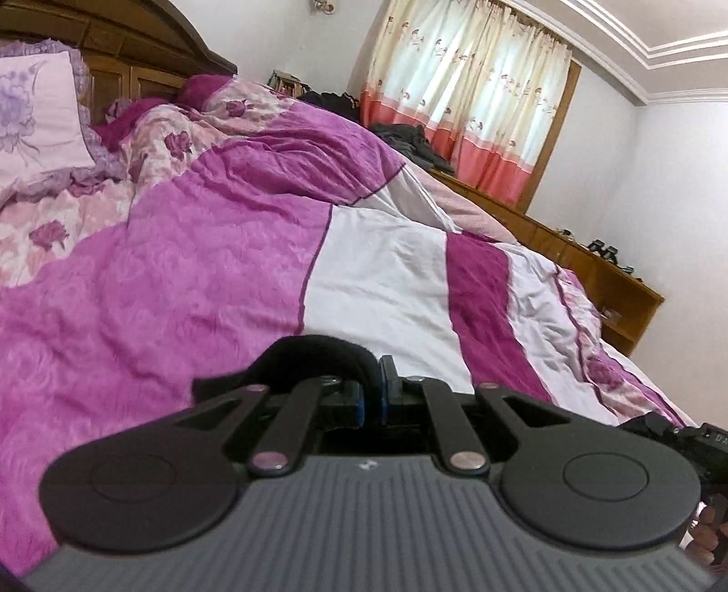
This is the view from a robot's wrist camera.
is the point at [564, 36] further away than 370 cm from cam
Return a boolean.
False
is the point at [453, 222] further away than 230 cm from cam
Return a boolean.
False
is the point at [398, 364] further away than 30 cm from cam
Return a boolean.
True
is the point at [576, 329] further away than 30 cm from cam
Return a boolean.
True
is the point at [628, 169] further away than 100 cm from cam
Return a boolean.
True
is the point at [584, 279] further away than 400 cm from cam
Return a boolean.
False
